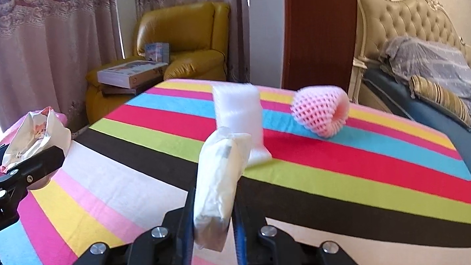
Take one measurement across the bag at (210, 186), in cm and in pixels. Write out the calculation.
True size ~ 2.0 cm
Edges: (196, 182), (235, 193)
Size in the image = sqrt((235 - 196)**2 + (193 - 182)**2) = 41 px
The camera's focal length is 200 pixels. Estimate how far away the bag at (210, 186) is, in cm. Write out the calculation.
Distance = focal length * true size / size in the image = 200 * 2.0 / 41 = 9.8 cm
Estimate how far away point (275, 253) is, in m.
0.06
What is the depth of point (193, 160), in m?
0.25
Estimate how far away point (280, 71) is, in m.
1.44
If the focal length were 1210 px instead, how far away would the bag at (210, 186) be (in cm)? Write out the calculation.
Distance = focal length * true size / size in the image = 1210 * 2.0 / 41 = 59.0 cm
